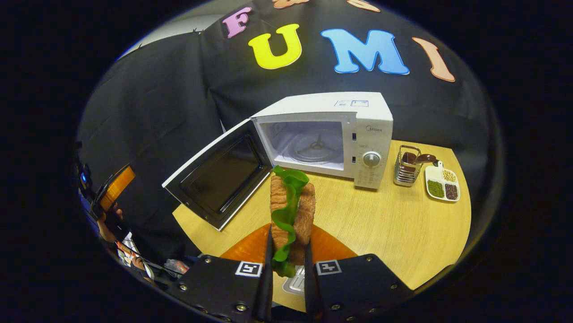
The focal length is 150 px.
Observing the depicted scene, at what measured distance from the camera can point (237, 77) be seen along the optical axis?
0.636 meters

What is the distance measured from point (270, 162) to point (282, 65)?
50.1cm

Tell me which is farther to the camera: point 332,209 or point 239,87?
point 239,87

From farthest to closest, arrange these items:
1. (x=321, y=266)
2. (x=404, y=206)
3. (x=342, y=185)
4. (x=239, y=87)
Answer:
(x=239, y=87) → (x=342, y=185) → (x=404, y=206) → (x=321, y=266)

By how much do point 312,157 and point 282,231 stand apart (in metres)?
0.401

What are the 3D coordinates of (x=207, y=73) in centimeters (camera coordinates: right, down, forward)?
(-54.5, -70.4, 66.7)

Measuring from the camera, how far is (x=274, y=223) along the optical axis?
11.4 centimetres

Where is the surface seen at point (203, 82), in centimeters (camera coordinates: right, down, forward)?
(-58.6, -65.0, 71.8)

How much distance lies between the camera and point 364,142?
28.6 centimetres

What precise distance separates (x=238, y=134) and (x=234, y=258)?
0.386 metres

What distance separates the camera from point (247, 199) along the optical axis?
44.9cm

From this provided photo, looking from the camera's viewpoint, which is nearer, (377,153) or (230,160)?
(377,153)

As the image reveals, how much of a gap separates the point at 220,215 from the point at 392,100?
30.89 inches

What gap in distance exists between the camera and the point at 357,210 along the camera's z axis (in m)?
0.325

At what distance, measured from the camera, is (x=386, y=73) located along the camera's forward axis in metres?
0.350

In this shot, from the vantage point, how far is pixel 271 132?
1.640ft

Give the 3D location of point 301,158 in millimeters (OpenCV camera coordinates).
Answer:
(50, -27, 501)

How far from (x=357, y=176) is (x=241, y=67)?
2.653 feet

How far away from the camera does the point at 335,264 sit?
61 millimetres

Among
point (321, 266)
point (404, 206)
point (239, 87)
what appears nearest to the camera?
point (321, 266)

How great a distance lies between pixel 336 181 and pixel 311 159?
0.386 feet

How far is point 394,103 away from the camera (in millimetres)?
418
